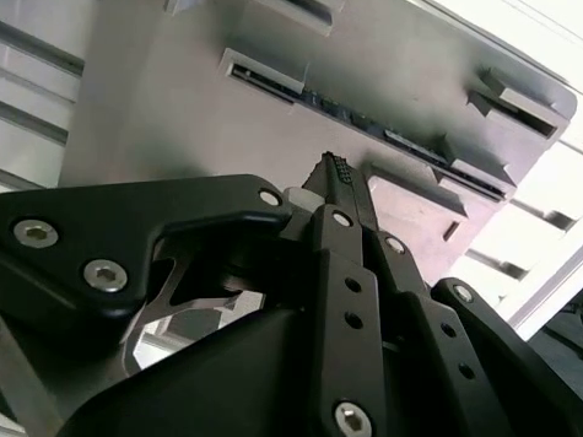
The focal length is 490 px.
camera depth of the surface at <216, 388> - 2.8 inches
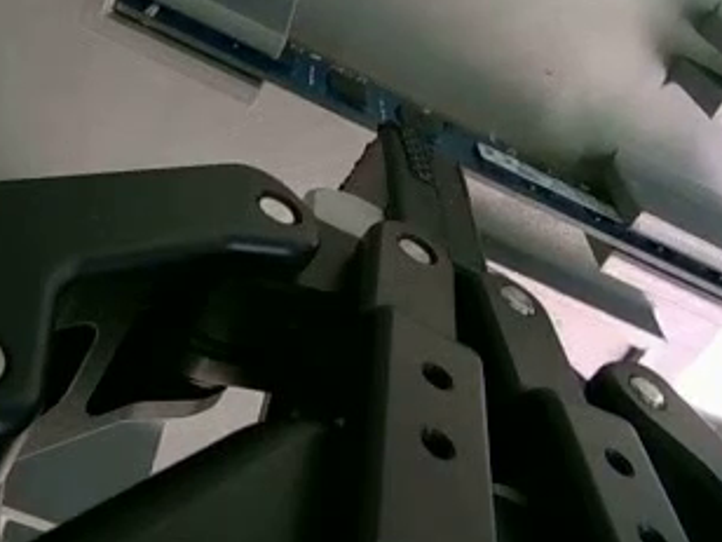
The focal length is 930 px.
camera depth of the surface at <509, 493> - 3.9 inches
